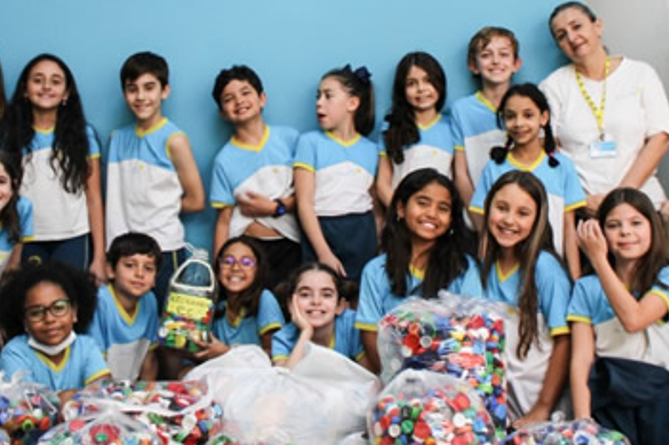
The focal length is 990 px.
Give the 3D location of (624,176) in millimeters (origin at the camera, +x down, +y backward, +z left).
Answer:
(-166, -3623, -1050)

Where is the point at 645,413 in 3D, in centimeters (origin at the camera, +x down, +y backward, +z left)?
(56, -289, -90)

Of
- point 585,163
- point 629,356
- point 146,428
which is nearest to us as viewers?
point 146,428

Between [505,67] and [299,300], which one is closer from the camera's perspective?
[299,300]

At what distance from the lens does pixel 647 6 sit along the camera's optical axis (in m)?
4.13

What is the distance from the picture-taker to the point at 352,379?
2.78 m

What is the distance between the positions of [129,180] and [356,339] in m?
1.12

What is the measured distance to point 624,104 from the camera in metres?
3.63

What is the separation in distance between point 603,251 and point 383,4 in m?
1.55

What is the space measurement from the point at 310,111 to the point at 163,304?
38.1 inches

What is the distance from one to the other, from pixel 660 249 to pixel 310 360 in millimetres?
1096

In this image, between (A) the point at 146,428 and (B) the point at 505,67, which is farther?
(B) the point at 505,67

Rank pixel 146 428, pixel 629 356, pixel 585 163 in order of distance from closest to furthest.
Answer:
pixel 146 428 → pixel 629 356 → pixel 585 163

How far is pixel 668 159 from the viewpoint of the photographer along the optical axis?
4.12 metres

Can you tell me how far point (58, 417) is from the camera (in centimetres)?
262

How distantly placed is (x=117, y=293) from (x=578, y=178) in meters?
1.64

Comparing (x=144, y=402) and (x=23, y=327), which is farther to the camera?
(x=23, y=327)

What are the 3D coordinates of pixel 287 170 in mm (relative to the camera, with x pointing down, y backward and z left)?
(-196, -3767, 179)

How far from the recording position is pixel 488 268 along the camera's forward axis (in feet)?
10.3

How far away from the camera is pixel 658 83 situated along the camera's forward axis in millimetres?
3664

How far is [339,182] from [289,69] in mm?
558

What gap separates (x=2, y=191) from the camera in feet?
11.1

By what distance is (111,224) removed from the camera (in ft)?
12.4
